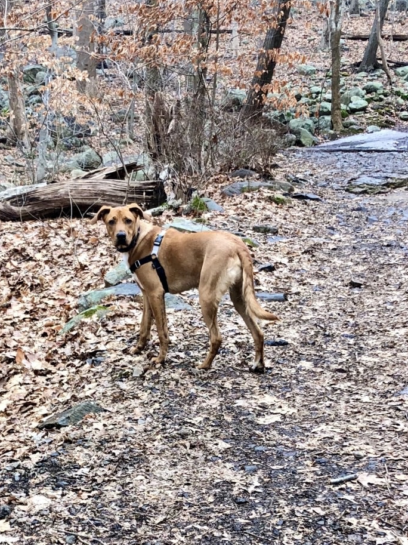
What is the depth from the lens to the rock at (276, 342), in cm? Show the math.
Opposite edges: (264, 343), (288, 342)
Real span across the view ≈ 26.2 cm
Apparent span = sqrt((288 - 264)^2 + (343 - 342)^2) = 24 px
Focal length ≈ 550 px
Distance = focal length * real span / apparent span = 550 * 26.2 / 24 = 600.4 cm
